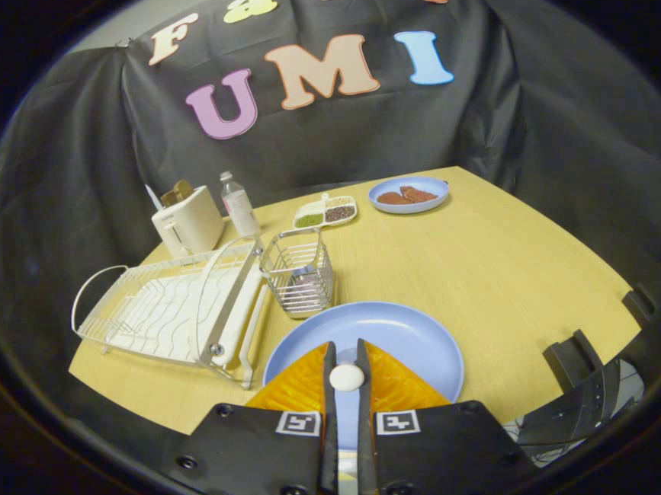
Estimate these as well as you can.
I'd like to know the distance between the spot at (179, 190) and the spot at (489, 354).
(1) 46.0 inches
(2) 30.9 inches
2
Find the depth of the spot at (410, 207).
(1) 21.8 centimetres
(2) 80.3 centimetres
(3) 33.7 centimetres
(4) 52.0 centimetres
4
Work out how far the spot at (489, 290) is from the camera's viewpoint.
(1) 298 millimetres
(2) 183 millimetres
1
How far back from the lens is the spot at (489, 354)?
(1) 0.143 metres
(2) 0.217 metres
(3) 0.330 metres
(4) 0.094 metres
2
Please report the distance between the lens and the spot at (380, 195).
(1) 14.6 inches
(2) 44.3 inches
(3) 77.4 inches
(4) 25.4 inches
4
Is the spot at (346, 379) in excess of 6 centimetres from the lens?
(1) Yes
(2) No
1
